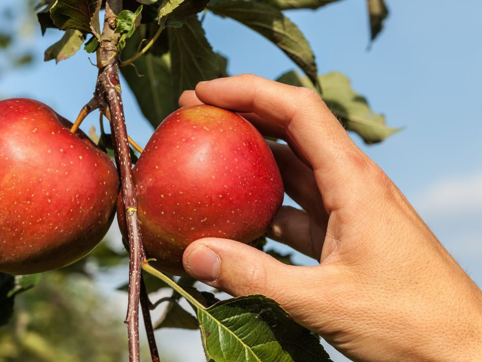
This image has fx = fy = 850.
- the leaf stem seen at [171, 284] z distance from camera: 32.7 cm.
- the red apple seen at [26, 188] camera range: 33.6 cm.
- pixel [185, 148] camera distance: 35.3 cm.
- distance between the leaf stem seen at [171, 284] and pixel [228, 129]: 7.6 cm.
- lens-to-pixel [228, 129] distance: 36.4 cm.
